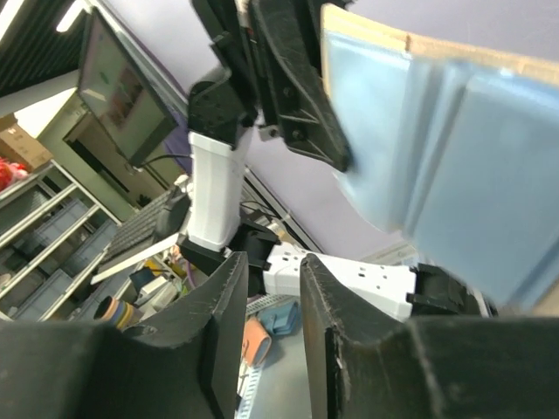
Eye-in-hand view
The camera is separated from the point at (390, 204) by 194mm.
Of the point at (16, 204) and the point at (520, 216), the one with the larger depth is the point at (16, 204).
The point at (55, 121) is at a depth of 4042mm.
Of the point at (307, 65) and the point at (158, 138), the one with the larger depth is the point at (158, 138).
